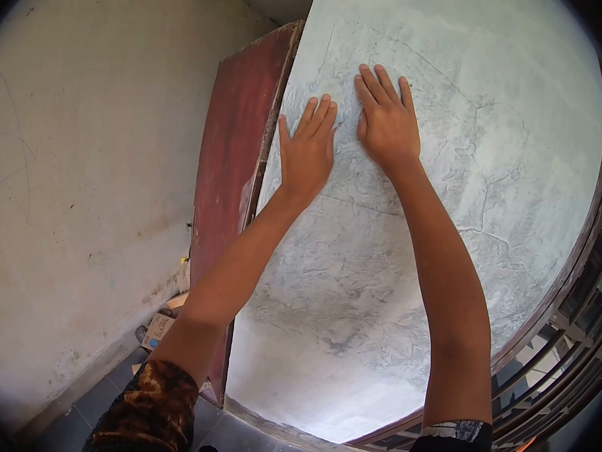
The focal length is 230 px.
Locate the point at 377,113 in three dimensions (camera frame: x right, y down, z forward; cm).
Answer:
(10.1, -14.6, 26.5)

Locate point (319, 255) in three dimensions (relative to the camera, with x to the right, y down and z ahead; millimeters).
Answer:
(36, 56, 435)

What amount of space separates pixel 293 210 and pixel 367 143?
0.477 feet

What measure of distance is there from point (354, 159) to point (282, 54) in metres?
0.248

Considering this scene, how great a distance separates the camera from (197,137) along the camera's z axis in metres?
1.368

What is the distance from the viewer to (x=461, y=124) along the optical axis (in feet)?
0.860

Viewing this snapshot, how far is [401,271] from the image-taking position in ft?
1.254

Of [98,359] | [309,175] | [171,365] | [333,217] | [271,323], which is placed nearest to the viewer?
[171,365]

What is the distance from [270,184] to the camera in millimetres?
419

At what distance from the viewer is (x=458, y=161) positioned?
0.932ft

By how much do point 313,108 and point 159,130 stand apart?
116.1 centimetres

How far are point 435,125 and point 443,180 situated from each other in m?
0.086

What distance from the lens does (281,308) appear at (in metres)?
0.514

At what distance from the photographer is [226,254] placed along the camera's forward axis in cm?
30.6

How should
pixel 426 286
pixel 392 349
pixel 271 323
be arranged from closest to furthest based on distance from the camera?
pixel 426 286 → pixel 392 349 → pixel 271 323

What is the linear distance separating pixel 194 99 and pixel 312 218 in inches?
50.98

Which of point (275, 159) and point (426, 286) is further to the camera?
point (275, 159)

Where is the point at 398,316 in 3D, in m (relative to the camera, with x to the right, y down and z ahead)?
(0.199, 0.180, 0.413)

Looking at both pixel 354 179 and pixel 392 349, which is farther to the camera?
pixel 392 349

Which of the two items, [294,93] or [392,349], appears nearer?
[294,93]

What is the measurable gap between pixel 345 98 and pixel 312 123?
0.224 feet

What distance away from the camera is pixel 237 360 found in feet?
2.306

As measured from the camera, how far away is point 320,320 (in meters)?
0.488
